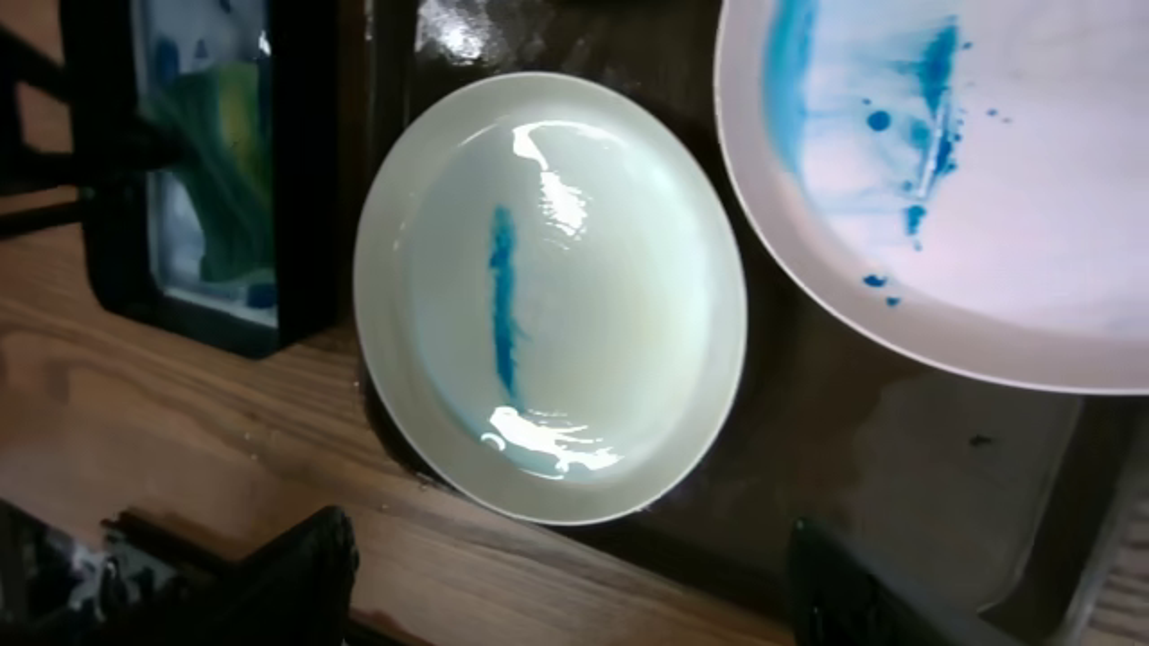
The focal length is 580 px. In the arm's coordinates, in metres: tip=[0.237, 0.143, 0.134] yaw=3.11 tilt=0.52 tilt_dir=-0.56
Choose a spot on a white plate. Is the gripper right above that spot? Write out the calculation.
White plate: at (552, 289)
Where the gripper would land: (733, 360)
Gap right in the image ≈ -0.080 m
Gap up in the image ≈ 0.020 m
Image right, in the arm's axes = (cos(yaw), sin(yaw)) = (cos(3.11), sin(3.11)) = (-1.000, 0.032)
Image up, in the arm's axes = (-sin(yaw), cos(yaw)) = (-0.032, -1.000)
Move = gap right × image right + gap up × image up = -0.080 × (-1.000, 0.032) + 0.020 × (-0.032, -1.000) = (0.079, -0.023) m
New position = tip + move = (0.237, 0.143) + (0.079, -0.023) = (0.316, 0.120) m
Distance to move = √(0.079² + (-0.023)²) = 0.082 m
Lined up (within 0.02 m)? 0.082 ≥ 0.02, so no
